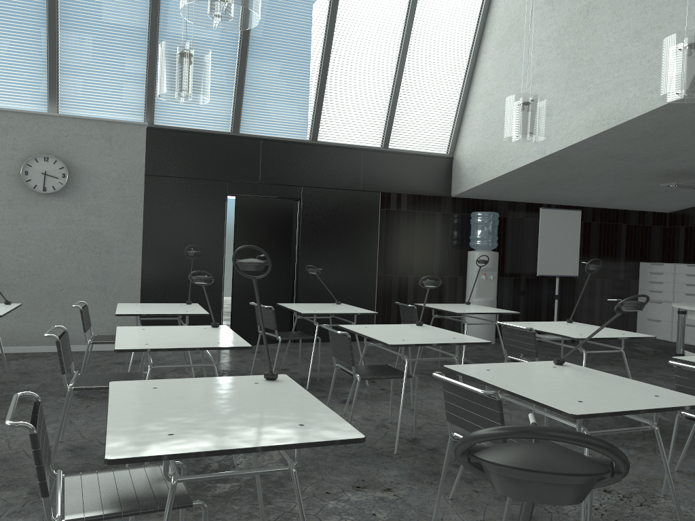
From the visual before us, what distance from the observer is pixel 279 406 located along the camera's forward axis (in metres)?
2.05

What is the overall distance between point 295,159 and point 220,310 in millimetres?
2076

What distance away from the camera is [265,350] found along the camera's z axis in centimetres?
237

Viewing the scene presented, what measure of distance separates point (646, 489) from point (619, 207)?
22.7 ft

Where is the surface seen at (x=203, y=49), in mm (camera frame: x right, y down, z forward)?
(-1021, -1504, 4282)

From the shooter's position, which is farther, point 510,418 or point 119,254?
point 119,254

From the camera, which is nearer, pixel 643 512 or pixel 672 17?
pixel 643 512

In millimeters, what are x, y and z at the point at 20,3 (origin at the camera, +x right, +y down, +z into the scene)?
(-3346, -2625, 6150)

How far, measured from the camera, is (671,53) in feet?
12.4

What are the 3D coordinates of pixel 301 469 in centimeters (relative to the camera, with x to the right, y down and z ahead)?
(-25, 114, 327)

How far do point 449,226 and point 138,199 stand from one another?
409cm

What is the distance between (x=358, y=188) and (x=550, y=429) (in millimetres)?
7401

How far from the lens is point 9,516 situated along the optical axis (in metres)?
2.60

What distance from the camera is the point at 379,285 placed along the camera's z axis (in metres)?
7.97

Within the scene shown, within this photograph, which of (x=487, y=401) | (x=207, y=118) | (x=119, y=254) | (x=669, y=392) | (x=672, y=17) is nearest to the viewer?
(x=487, y=401)

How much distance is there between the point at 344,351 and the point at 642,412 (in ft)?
6.32

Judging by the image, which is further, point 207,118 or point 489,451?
point 207,118

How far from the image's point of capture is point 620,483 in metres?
3.22

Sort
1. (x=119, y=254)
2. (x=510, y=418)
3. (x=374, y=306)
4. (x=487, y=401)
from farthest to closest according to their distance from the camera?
(x=374, y=306) > (x=119, y=254) > (x=510, y=418) > (x=487, y=401)

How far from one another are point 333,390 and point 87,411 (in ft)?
6.30

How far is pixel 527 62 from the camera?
22.7ft

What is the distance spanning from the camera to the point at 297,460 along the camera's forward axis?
1.82 metres

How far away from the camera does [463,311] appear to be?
5730 millimetres
